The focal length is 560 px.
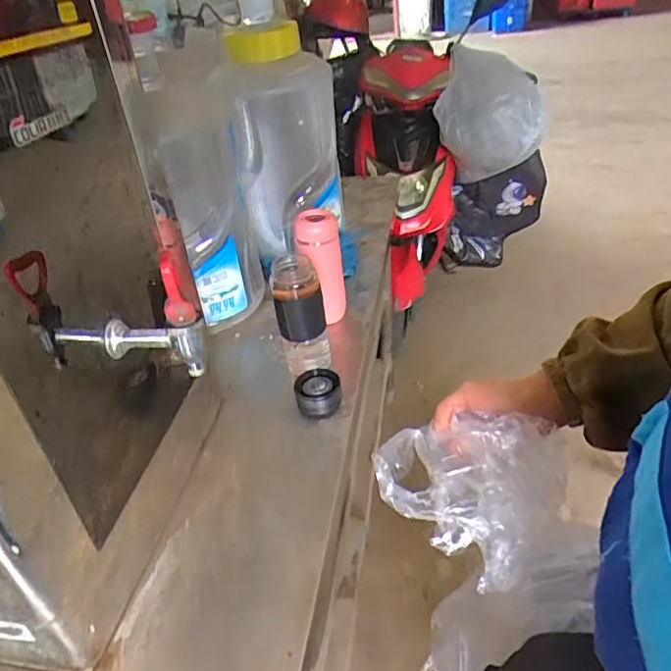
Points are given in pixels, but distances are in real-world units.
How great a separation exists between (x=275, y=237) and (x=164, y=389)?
1.475 ft

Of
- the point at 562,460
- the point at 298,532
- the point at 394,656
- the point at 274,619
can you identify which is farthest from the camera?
the point at 394,656

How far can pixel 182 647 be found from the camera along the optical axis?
0.558 m

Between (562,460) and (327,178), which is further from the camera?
(327,178)

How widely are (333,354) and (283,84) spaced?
457 mm

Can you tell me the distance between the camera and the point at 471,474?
49.9 cm

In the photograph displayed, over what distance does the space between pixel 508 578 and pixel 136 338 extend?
1.308ft

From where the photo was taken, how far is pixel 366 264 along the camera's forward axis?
1159 mm

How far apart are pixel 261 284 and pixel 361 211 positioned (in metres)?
0.383

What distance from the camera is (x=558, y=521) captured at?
0.489 m

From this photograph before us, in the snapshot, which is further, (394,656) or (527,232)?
(527,232)

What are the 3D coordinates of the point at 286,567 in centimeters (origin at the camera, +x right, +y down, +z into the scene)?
(-5.4, 25.9, 62.2)

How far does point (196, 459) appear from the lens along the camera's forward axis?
749mm

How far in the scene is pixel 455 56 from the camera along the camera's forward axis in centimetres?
155.4

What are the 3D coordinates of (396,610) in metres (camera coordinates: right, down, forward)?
(0.138, 0.619, 1.253)

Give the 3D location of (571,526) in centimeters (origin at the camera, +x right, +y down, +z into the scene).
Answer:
(20.6, 16.6, 48.6)

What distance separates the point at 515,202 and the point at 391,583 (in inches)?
56.49

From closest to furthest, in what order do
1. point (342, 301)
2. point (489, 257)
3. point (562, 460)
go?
point (562, 460) < point (342, 301) < point (489, 257)

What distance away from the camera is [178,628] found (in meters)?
0.577

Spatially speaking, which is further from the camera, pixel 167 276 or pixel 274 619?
pixel 274 619

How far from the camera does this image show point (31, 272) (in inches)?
20.14

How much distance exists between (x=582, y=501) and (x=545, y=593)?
8.5 cm

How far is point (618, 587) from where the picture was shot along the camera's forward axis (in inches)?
10.63
